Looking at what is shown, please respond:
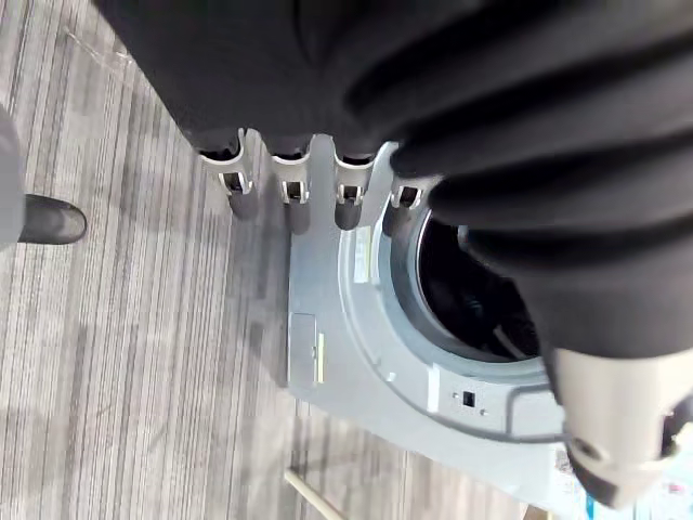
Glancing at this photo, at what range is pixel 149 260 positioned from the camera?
0.56 m

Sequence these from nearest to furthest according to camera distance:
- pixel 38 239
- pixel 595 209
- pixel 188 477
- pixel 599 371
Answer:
1. pixel 595 209
2. pixel 599 371
3. pixel 38 239
4. pixel 188 477

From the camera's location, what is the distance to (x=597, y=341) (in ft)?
0.25

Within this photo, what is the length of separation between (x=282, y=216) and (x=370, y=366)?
37.5cm

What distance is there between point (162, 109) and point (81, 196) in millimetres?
197

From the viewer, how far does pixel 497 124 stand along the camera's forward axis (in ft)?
0.17

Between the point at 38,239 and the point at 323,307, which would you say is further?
the point at 323,307

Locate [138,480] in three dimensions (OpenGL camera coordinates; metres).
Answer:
(-0.372, -0.359, -0.559)

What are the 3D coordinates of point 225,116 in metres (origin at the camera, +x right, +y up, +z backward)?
(-0.031, 0.037, -0.078)

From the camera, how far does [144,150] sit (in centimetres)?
55.2

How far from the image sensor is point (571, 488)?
30.2 cm

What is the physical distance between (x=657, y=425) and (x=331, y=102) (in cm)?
11.9

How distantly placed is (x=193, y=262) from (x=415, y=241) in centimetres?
40.4

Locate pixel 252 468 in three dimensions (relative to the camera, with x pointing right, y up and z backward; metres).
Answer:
(-0.213, -0.412, -0.683)

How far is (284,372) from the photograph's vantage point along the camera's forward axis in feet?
2.35

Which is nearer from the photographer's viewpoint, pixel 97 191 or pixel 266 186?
pixel 97 191

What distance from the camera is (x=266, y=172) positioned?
0.68 m

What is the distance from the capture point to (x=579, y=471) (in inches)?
4.79

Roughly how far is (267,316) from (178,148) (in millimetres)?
356

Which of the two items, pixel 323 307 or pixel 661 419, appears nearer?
pixel 661 419

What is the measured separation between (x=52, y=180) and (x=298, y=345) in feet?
1.61

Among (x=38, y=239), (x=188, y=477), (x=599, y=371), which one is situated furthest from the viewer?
(x=188, y=477)

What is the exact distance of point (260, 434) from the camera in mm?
690
